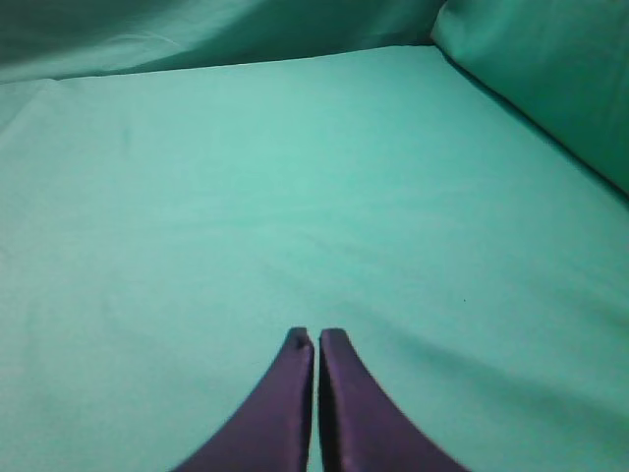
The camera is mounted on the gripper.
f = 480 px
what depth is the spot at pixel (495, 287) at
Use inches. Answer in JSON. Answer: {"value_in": 11.5}
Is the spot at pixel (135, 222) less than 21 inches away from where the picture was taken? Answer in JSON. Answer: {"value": true}
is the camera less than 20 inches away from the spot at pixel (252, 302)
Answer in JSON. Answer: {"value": true}
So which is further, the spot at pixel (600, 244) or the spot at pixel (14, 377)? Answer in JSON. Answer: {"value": "spot at pixel (600, 244)"}
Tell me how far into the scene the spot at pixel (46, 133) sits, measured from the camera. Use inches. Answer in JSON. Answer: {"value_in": 17.4}
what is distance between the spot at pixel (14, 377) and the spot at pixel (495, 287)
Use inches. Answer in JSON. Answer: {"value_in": 10.9}
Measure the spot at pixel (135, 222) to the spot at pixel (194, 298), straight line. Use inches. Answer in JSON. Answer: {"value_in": 3.5}
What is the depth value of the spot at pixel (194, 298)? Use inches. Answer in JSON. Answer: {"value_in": 11.7}
